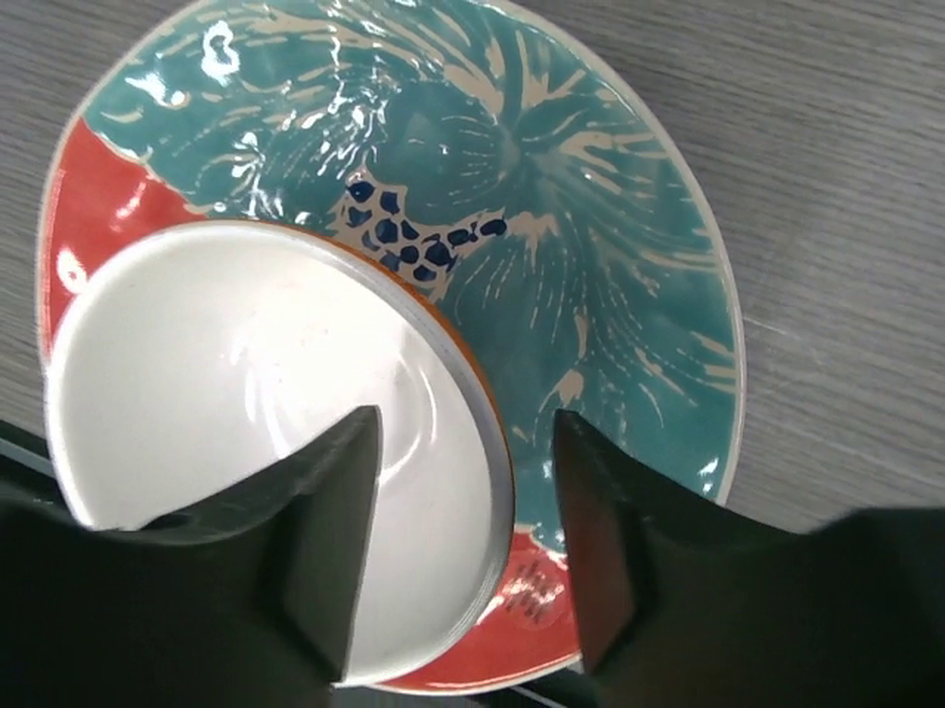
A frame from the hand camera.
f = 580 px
the on-screen vertical direction for getting the white bowl at (x=225, y=339) to the teal plate at (x=445, y=136) is up
The correct sideways move for the gripper to line up with the white bowl at (x=225, y=339) is to the left.
Relative to the teal plate at (x=445, y=136), the white bowl at (x=225, y=339) is on the left in the image.
